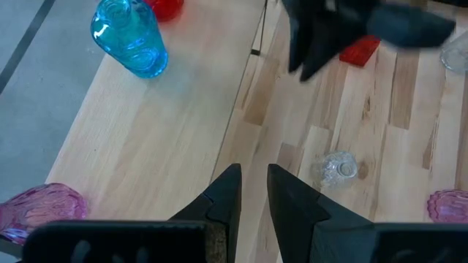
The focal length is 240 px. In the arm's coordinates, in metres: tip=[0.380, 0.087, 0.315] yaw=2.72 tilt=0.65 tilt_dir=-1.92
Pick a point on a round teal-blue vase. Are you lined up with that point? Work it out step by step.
Round teal-blue vase: pixel (126, 33)
Going straight down, the gripper lands at: (252, 198)
Error right in the picture: about -0.125 m
Error up in the picture: about 0.153 m
Picture right, in the arm's axes = (cos(yaw), sin(yaw)) = (cos(2.72), sin(2.72)) = (-0.912, 0.409)
Picture up, in the arm's axes = (-sin(yaw), cos(yaw)) = (-0.409, -0.912)
Move = error right * picture right + error up * picture up = -0.125 * (-0.912, 0.409) + 0.153 * (-0.409, -0.912) = (0.051, -0.191) m
Goal = tip + move = (0.380, 0.087) + (0.051, -0.191) = (0.431, -0.104) m
Distance to move = sqrt(0.051^2 + (-0.191)^2) = 0.198 m
Lined up (within 0.02 m)? 0.198 >= 0.02, so no
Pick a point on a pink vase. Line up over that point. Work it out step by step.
Pink vase: pixel (51, 201)
Going straight down, the gripper lands at: (252, 198)
Error right in the picture: about -0.202 m
Error up in the picture: about -0.009 m
Picture right, in the arm's axes = (cos(yaw), sin(yaw)) = (cos(2.72), sin(2.72)) = (-0.912, 0.409)
Picture up, in the arm's axes = (-sin(yaw), cos(yaw)) = (-0.409, -0.912)
Move = error right * picture right + error up * picture up = -0.202 * (-0.912, 0.409) + (-0.009) * (-0.409, -0.912) = (0.188, -0.074) m
Goal = tip + move = (0.380, 0.087) + (0.188, -0.074) = (0.568, 0.013) m
Distance to move = sqrt(0.188^2 + (-0.074)^2) = 0.202 m
Lined up to begin with (within 0.02 m)? 0.202 >= 0.02, so no
